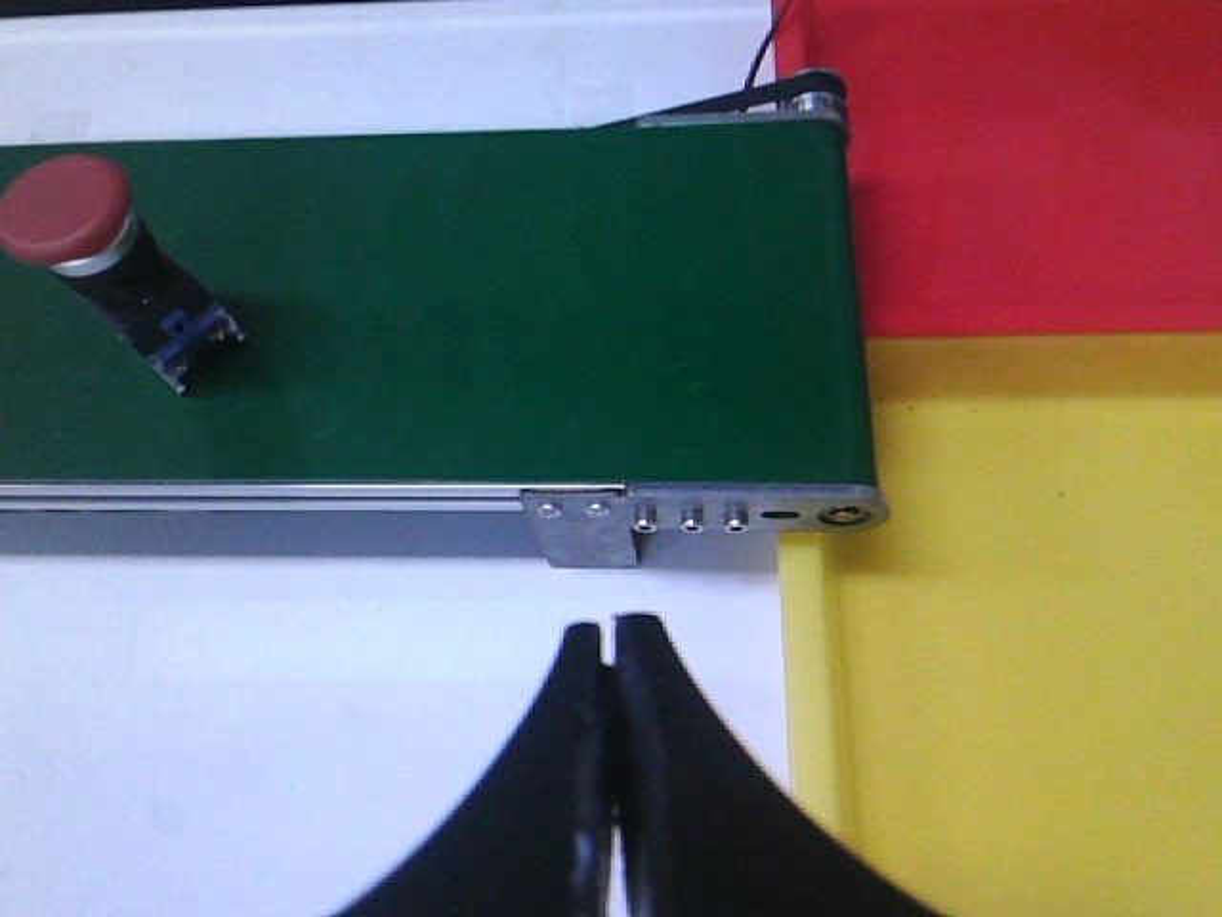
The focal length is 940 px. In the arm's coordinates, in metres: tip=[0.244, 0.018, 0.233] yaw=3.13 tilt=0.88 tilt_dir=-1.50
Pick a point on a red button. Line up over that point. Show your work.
Red button: pixel (65, 209)
Where the gripper would land: (693, 871)
Error right in the picture ≈ -0.158 m
Error up in the picture ≈ 0.155 m
Picture right, in the arm's axes = (cos(yaw), sin(yaw)) = (cos(3.13), sin(3.13)) = (-1.000, 0.012)
Picture up, in the arm's axes = (-sin(yaw), cos(yaw)) = (-0.012, -1.000)
Move = error right × picture right + error up × picture up = -0.158 × (-1.000, 0.012) + 0.155 × (-0.012, -1.000) = (0.156, -0.157) m
New position = tip + move = (0.244, 0.018) + (0.156, -0.157) = (0.400, -0.139) m
Length of the move = √(0.156² + (-0.157)²) = 0.221 m
Lined up to begin with (within 0.02 m)? 0.221 ≥ 0.02, so no
